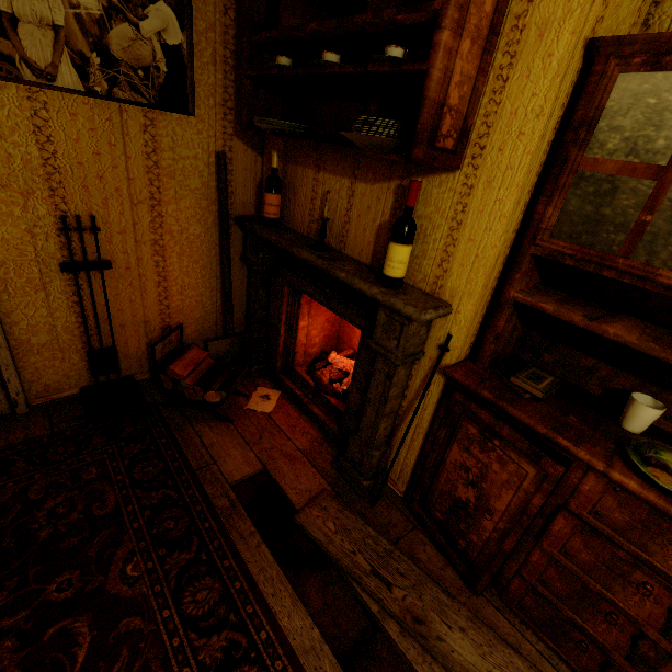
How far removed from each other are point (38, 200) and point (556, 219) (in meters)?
2.46

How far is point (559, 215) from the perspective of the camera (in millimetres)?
1303

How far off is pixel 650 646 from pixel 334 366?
2065mm

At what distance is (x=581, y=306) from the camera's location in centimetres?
146

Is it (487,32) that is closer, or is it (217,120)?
(487,32)

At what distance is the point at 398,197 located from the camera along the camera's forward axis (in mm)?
1700

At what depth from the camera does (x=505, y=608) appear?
1652mm

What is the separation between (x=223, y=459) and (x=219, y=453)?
2.3 inches

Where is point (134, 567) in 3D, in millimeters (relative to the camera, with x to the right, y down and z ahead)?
(-896, 1026, 1560)

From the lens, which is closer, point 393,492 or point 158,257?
point 393,492

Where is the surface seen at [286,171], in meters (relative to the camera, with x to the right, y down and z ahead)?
(-0.33, -1.09, 2.33)

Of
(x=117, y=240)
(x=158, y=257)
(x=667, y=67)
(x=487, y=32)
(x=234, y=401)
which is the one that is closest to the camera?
(x=667, y=67)

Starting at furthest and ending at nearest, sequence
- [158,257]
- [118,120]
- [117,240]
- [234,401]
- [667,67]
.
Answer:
1. [234,401]
2. [158,257]
3. [117,240]
4. [118,120]
5. [667,67]

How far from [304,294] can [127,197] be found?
1231 millimetres

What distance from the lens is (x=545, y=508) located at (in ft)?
4.69

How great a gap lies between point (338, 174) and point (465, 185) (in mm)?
802

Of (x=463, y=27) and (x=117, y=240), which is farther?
(x=117, y=240)

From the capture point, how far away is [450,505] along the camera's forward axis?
176 centimetres

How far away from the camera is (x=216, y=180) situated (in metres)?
2.37

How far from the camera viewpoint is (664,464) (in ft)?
4.10

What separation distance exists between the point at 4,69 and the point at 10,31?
0.16m

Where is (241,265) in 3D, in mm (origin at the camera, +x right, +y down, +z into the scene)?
(-747, -557, 2781)

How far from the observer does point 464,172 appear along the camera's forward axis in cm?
143
